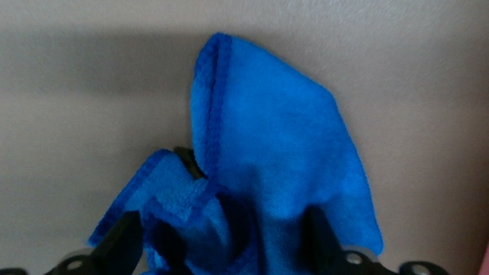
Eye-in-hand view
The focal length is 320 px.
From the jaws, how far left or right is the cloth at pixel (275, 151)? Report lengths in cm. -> Right 2.4 centimeters
